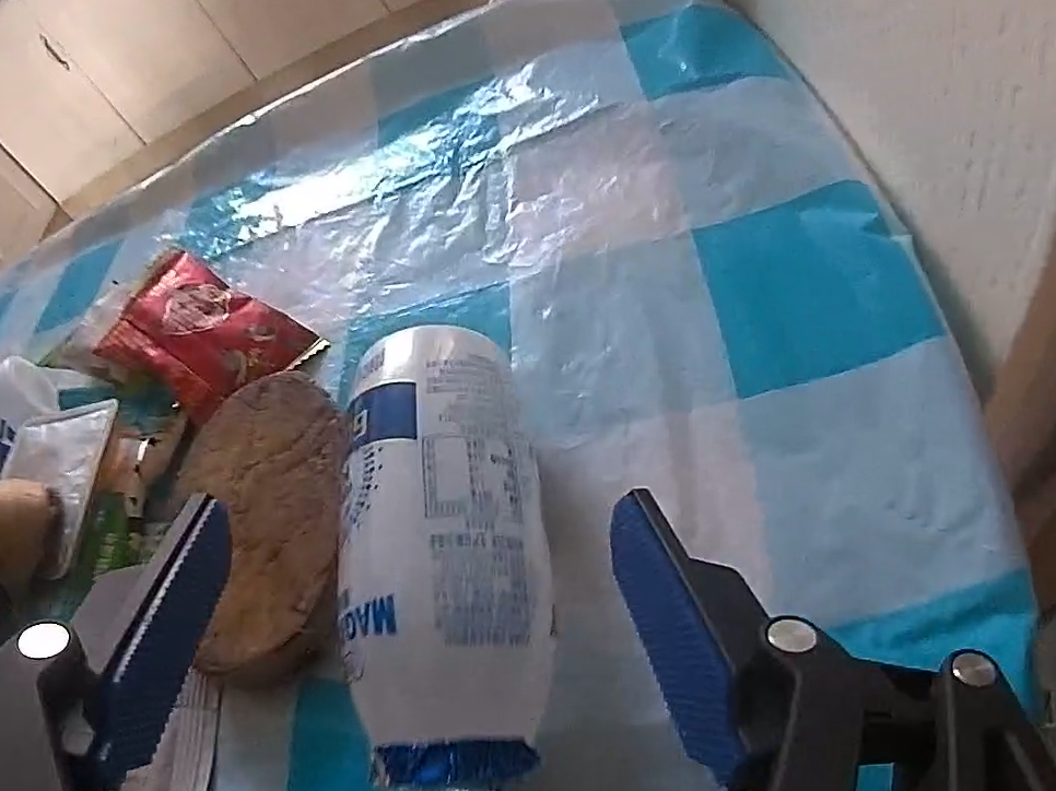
1. Any idea how wide the plastic bottle is? I need it in meters. Reply in plain English.
Close to 0.038 m.
2. How far away does the plastic bottle sit from the point where this was shot? I need it in meters. Reply in plain English.
Roughly 0.113 m from the viewpoint.
